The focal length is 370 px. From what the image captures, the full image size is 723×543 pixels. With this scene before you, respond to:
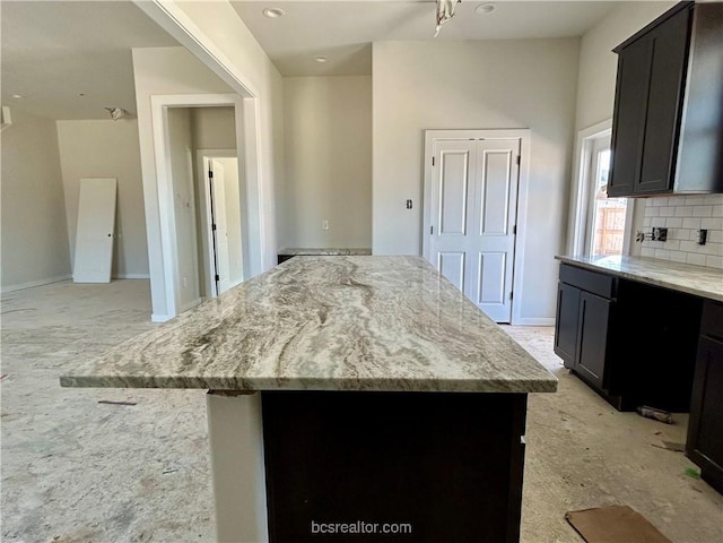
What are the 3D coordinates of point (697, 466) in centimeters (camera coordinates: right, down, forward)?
(166, 96, 181)

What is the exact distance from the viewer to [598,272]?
7.90ft

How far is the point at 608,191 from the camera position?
289 cm

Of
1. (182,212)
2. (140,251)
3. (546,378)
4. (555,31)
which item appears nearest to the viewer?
(546,378)

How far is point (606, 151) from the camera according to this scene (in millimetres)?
3531

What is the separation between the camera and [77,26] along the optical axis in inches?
131

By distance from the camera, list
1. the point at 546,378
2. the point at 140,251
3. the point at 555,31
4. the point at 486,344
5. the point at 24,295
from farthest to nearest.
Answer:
the point at 140,251 > the point at 24,295 > the point at 555,31 > the point at 486,344 > the point at 546,378

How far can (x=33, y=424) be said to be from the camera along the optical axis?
7.32ft

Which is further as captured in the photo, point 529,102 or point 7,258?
point 7,258

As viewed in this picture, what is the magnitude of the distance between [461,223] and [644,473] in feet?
9.03

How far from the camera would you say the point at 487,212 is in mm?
4047

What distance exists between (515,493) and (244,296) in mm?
1075

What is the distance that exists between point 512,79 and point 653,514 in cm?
387

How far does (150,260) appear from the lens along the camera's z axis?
4164 mm

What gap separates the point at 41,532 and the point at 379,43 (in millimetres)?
4425

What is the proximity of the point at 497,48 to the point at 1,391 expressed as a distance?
528cm

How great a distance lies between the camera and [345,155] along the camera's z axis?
189 inches

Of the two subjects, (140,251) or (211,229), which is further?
(140,251)

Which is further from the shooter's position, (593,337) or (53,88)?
(53,88)

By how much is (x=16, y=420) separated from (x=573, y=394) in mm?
3657

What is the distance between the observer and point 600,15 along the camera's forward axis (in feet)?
10.9

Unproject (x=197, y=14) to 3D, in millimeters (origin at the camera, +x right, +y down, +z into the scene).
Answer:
(-1118, -1747, 2494)

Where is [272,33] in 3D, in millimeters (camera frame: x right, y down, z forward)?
(-877, -2351, 3627)
